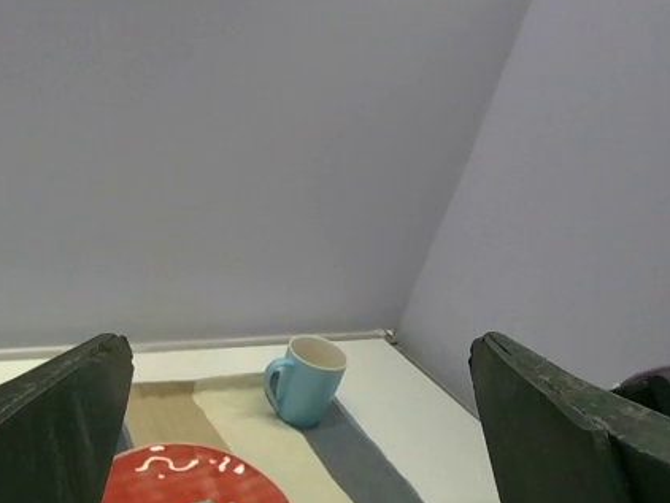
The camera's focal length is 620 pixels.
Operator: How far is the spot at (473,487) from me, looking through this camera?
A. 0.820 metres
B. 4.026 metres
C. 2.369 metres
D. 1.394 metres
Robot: A
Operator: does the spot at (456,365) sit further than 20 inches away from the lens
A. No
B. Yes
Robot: B
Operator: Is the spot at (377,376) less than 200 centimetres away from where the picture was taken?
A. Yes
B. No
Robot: A
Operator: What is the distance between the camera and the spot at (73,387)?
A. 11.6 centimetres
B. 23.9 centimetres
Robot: A
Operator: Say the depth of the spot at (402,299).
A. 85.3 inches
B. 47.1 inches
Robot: B
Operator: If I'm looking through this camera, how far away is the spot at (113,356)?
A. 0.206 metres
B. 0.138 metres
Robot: B
